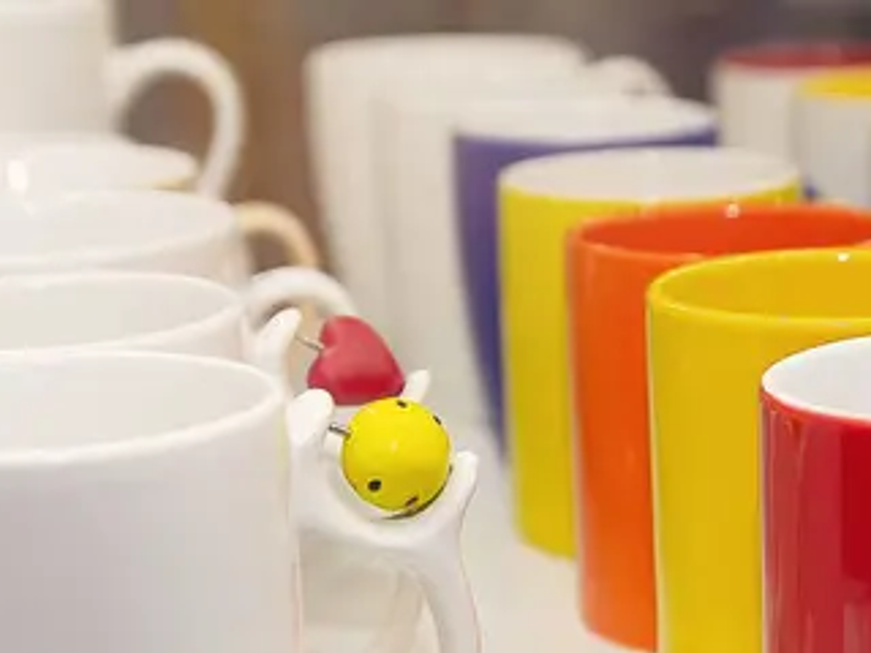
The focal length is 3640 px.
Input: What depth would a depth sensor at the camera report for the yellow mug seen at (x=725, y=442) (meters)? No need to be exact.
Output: I'd estimate 0.80 m.
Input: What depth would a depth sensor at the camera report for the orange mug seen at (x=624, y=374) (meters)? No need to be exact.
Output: I'd estimate 0.87 m.
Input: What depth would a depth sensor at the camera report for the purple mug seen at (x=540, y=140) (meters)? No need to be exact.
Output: I'd estimate 1.02 m.
